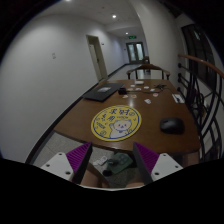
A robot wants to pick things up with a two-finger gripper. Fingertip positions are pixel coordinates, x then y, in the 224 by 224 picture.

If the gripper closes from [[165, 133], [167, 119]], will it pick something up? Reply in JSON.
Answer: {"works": true}

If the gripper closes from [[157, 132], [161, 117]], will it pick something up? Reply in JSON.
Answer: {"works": false, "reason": "slips"}

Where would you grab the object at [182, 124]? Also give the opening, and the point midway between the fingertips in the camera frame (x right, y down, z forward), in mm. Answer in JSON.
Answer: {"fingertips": [[164, 118], [167, 134]], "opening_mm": 87, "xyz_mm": [202, 52, 282]}

